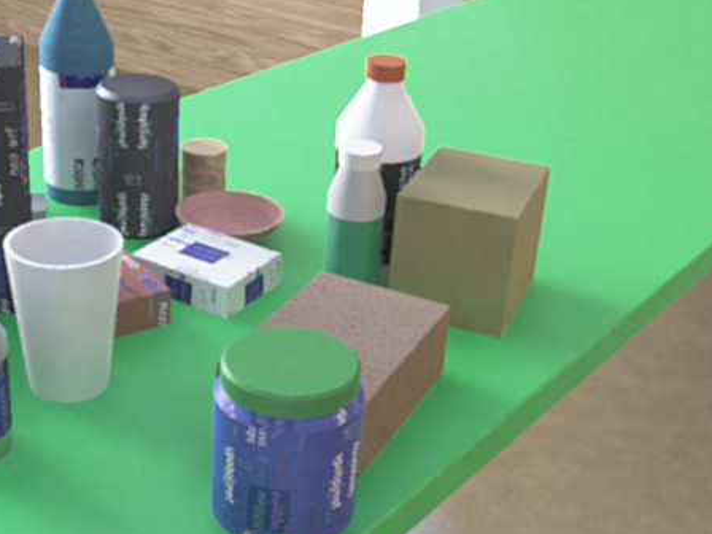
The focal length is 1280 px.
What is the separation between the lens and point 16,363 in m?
0.852

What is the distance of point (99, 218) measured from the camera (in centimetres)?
104.7

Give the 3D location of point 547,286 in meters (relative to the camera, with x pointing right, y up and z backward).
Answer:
(0.151, -0.016, -1.012)

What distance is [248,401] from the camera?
0.659m

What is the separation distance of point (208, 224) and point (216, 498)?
395 mm

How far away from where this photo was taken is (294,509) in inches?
26.74

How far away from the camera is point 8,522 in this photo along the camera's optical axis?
702 millimetres

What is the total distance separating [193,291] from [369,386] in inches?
8.82

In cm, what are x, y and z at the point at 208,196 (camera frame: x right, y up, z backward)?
(-12.4, 5.9, -107.0)

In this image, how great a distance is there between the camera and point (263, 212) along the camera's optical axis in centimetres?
106.6

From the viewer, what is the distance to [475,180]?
0.945 metres

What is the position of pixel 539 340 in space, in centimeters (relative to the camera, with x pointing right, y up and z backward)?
(13.3, -5.4, -93.3)

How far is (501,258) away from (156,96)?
0.298m

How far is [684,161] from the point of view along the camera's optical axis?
1282 mm

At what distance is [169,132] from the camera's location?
1004 mm
